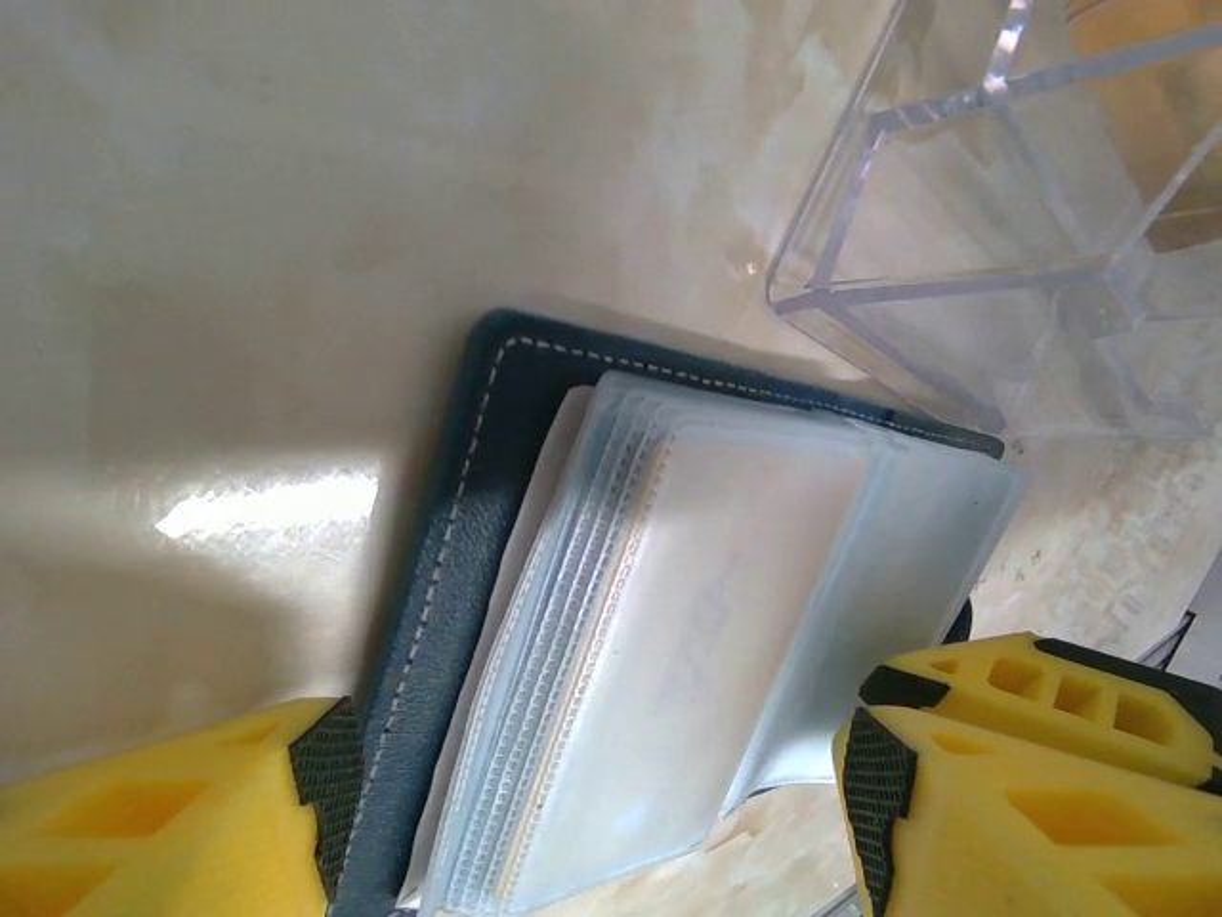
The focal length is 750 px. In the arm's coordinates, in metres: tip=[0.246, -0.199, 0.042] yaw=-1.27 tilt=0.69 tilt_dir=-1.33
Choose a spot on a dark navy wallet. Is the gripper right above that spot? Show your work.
Dark navy wallet: pixel (524, 362)
Spot straight below the gripper: (527, 664)
Gap right in the picture ~ 0.007 m
Gap up in the picture ~ 0.041 m
Picture right, in the arm's axes = (cos(yaw), sin(yaw)) = (cos(-1.27), sin(-1.27)) = (0.296, -0.955)
Picture up, in the arm's axes = (-sin(yaw), cos(yaw)) = (0.955, 0.296)
Move = gap right * picture right + gap up * picture up = 0.007 * (0.296, -0.955) + 0.041 * (0.955, 0.296) = (0.041, 0.005) m
Goal = tip + move = (0.246, -0.199) + (0.041, 0.005) = (0.287, -0.194) m
Length of the move = sqrt(0.041**2 + 0.005**2) = 0.041 m
Lined up (within 0.02 m)? 0.041 >= 0.02, so no
